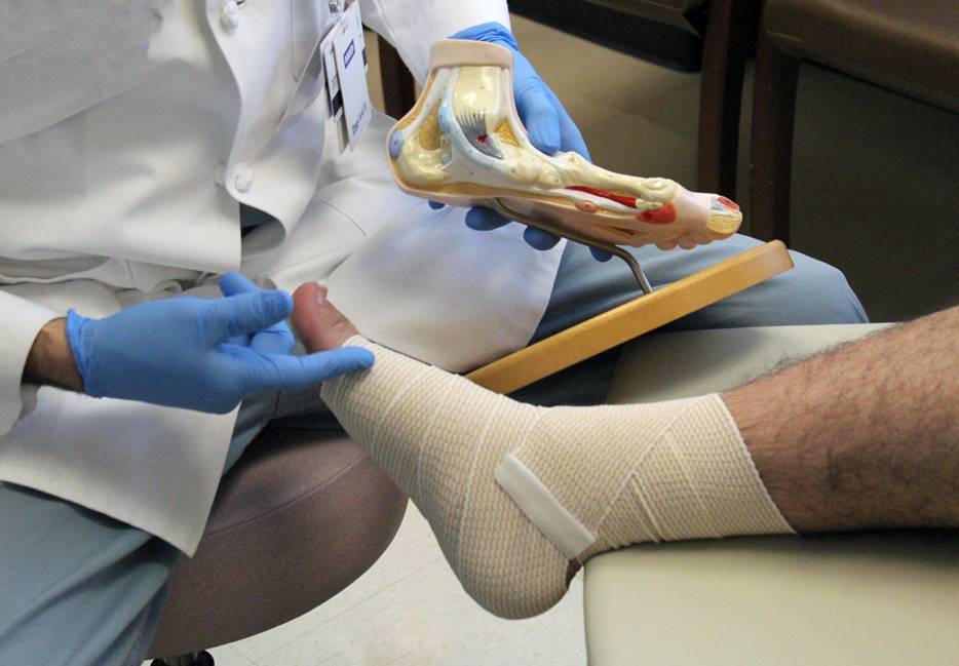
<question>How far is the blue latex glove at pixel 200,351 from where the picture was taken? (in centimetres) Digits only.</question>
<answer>106.7</answer>
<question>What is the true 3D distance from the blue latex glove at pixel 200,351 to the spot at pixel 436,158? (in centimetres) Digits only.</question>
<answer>21.8</answer>
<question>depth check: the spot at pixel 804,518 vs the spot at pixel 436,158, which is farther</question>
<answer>spot at pixel 436,158</answer>
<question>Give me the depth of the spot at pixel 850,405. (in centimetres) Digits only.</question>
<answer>100.3</answer>
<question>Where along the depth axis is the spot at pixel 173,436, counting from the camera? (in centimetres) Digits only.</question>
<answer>113.2</answer>
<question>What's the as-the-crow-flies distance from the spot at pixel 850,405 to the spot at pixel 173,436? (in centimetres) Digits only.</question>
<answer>45.0</answer>
